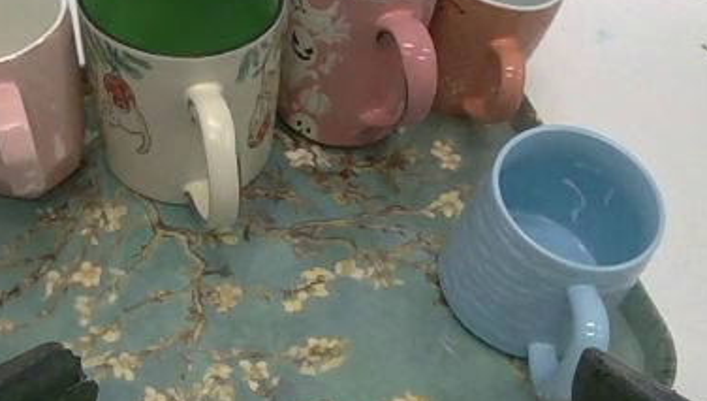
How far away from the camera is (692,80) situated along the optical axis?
2.005 feet

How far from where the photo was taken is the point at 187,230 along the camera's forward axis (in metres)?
0.456

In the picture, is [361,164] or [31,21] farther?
[361,164]

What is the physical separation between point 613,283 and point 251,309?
185 mm

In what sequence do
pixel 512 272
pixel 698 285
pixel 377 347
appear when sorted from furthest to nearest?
pixel 698 285
pixel 377 347
pixel 512 272

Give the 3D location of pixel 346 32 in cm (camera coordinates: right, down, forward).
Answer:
(-0.3, -8.6, 43.2)

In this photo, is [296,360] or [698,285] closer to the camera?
[296,360]

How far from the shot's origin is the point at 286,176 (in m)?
0.489

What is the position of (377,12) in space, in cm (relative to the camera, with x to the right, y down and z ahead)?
(1.2, -9.4, 42.0)

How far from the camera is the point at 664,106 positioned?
589 mm

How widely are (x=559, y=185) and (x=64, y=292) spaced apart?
27.0 cm

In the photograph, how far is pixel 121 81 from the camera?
1.307 ft

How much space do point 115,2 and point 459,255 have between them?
8.79 inches

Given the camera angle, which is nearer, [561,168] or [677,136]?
[561,168]

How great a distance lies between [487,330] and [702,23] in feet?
1.198

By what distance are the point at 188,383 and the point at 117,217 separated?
10.8cm

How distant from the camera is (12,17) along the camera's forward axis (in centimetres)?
41.4

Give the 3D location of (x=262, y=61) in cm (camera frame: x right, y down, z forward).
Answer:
(-4.5, -6.8, 41.1)

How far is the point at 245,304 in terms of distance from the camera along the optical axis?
0.434 meters

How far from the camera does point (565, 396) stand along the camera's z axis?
0.398 meters

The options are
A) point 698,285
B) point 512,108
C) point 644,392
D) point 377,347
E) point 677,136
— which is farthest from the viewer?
point 677,136

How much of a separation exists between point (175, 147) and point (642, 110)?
1.104 ft

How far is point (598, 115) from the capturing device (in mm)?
572
